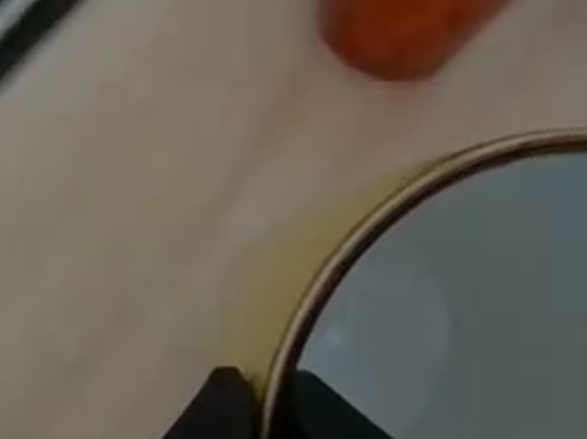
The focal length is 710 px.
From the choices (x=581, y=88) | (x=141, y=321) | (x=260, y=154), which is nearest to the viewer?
(x=141, y=321)

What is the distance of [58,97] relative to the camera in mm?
286

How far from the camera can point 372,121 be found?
0.306m

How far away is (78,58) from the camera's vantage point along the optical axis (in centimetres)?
29.2

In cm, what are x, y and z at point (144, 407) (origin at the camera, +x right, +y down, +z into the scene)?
(-5.6, 7.0, 25.5)

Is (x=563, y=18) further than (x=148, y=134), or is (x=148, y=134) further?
(x=563, y=18)

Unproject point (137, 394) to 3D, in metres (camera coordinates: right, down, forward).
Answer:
(-0.058, 0.065, 0.256)

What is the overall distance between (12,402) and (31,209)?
0.075 meters

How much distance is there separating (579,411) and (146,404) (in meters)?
0.164

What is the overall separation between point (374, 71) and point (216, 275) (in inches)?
4.38

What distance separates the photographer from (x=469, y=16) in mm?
278

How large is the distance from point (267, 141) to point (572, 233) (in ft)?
0.591

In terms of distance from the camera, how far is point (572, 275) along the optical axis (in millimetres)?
131

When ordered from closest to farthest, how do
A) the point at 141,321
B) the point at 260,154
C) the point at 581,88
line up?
the point at 141,321 → the point at 260,154 → the point at 581,88

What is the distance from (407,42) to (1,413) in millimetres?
208

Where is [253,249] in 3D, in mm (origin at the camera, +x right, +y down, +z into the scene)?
(-16, 12, 280)

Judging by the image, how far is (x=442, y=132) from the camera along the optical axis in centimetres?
31.9

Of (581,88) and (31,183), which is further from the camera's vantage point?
(581,88)

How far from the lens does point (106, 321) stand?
0.262 metres

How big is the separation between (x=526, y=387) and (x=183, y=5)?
22.7cm

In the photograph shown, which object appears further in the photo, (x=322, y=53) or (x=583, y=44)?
(x=583, y=44)

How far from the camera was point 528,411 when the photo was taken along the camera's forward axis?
135mm

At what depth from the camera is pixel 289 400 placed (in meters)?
0.092
